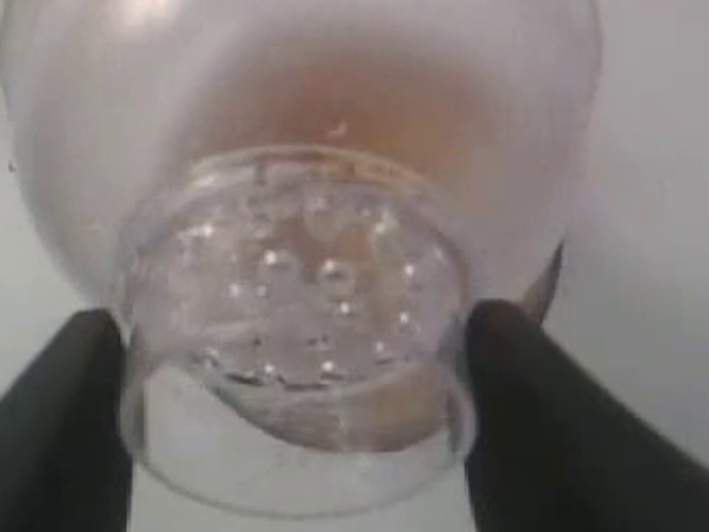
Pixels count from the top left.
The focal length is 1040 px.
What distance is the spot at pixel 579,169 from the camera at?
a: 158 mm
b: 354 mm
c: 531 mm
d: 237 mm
b: 354 mm
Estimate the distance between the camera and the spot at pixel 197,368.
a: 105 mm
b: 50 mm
a: 105 mm
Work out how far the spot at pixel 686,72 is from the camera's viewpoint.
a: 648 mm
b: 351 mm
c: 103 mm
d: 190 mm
b: 351 mm
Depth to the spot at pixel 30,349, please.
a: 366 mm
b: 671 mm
a: 366 mm
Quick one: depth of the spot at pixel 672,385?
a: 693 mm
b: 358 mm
b: 358 mm
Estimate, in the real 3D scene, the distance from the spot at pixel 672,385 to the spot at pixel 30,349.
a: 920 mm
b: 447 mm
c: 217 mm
c: 217 mm
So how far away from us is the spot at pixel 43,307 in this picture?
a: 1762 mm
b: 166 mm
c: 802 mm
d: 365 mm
d: 365 mm
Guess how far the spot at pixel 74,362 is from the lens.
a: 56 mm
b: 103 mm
b: 103 mm
